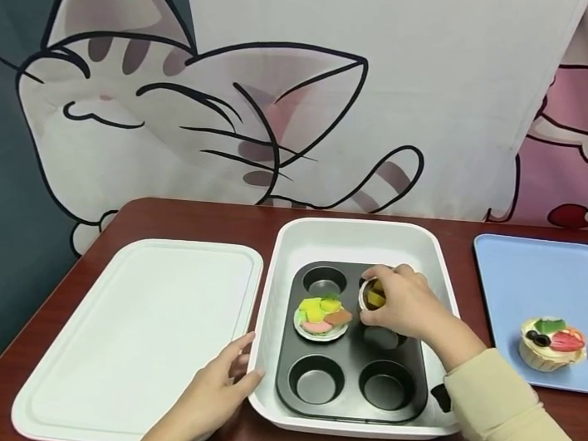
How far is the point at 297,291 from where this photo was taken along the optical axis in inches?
22.53

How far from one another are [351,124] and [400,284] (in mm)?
340

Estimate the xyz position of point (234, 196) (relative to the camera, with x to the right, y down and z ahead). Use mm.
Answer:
(-116, -52, 777)

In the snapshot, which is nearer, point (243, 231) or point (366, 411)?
point (366, 411)

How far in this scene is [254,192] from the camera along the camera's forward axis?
2.515 feet

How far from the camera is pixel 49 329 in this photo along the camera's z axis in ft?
1.771

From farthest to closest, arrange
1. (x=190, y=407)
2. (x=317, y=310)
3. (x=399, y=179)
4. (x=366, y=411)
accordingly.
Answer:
1. (x=399, y=179)
2. (x=317, y=310)
3. (x=366, y=411)
4. (x=190, y=407)

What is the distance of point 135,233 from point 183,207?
4.37 inches

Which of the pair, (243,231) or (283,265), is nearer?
(283,265)

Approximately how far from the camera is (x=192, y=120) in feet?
2.211

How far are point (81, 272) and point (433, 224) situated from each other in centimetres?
63.4

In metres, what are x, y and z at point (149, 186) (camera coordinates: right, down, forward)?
(-0.281, -0.073, 0.779)

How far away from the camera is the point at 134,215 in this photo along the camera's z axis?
0.764 metres

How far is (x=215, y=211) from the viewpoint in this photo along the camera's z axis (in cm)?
77.9

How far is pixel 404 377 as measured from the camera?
1.522 feet

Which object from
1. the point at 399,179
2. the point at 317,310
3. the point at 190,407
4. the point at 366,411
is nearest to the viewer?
the point at 190,407

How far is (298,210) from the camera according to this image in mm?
778

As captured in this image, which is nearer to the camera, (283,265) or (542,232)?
(283,265)

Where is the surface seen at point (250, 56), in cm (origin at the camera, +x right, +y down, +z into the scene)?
(-6.3, -26.2, 58.5)

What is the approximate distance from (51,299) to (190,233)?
0.240 m

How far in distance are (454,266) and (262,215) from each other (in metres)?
0.372

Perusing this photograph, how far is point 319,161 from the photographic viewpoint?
27.23 inches

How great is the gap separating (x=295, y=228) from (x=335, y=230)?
65 mm
